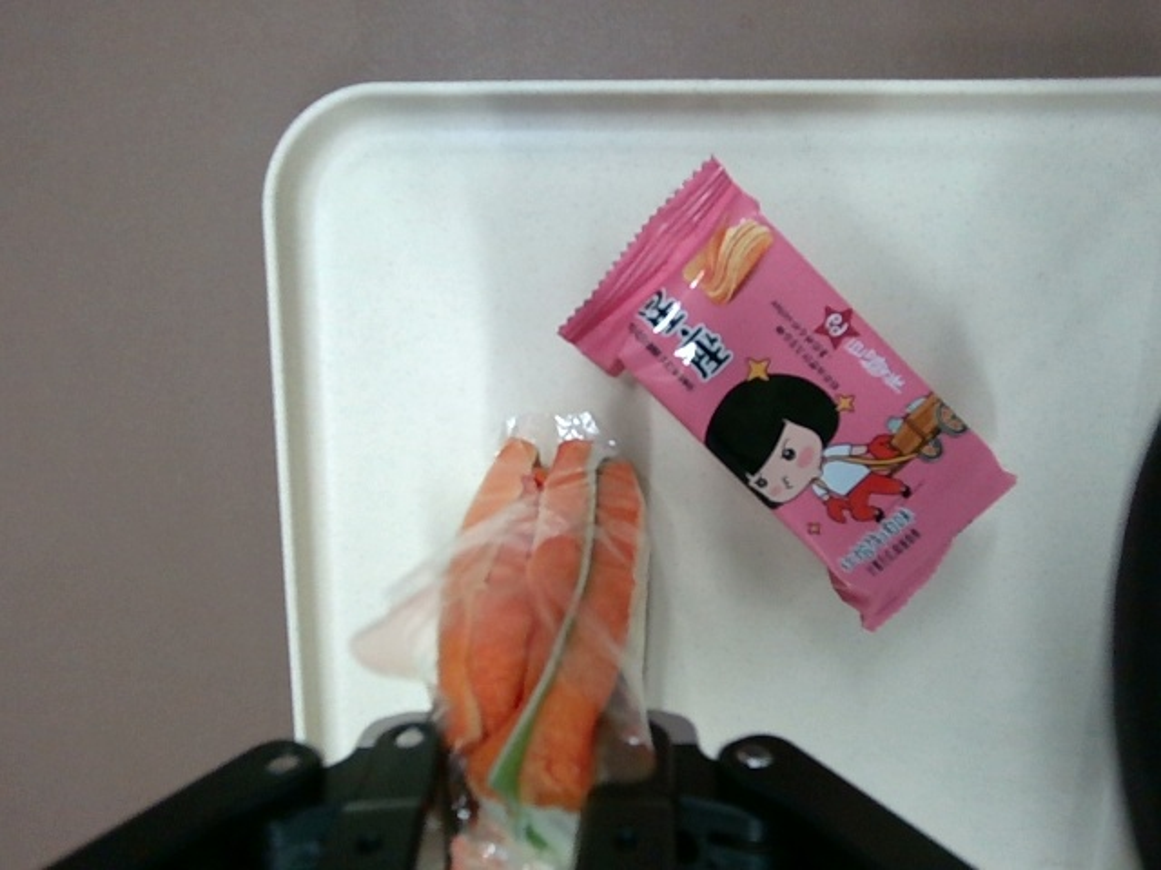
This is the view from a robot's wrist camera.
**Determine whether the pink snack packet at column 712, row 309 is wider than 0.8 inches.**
yes

